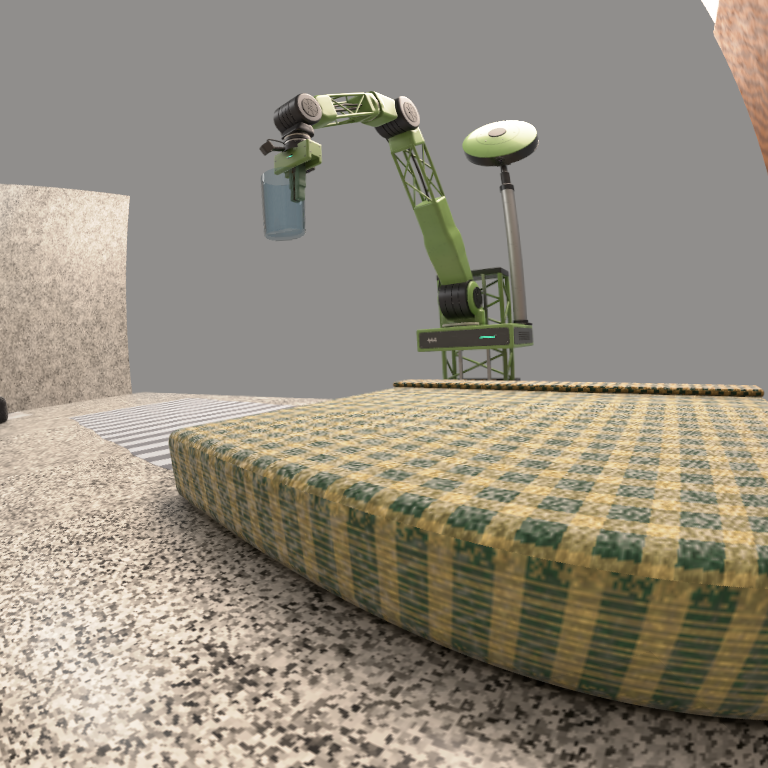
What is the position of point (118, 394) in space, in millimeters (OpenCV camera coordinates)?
(-2030, 80, 2549)

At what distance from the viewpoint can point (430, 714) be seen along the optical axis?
157 millimetres

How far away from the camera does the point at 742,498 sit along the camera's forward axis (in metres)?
0.15

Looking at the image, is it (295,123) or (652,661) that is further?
(295,123)

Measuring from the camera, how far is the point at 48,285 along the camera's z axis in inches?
79.66

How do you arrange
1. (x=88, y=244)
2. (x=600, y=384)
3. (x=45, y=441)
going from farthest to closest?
(x=88, y=244) → (x=45, y=441) → (x=600, y=384)

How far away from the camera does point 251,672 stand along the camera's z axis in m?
0.19

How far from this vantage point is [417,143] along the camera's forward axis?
1104 millimetres

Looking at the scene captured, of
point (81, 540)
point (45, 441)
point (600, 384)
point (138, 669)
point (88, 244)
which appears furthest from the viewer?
point (88, 244)

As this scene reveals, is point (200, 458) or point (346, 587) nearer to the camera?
point (346, 587)

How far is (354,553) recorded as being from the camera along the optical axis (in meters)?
0.24

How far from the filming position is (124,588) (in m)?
0.27

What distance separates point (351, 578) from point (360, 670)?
2.61 inches

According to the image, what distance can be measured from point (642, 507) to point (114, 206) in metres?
3.50

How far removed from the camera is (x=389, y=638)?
0.23 meters

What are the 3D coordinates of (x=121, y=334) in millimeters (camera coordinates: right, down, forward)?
(-2021, -381, 2563)

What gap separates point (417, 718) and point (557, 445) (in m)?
0.24

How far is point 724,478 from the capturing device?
0.591 ft

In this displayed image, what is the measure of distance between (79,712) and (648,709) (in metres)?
0.32

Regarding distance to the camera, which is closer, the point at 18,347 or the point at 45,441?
the point at 45,441

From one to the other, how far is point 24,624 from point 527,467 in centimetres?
42.2

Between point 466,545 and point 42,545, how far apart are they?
46.8cm

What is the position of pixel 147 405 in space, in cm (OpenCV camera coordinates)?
(-113.3, 10.3, 165.9)
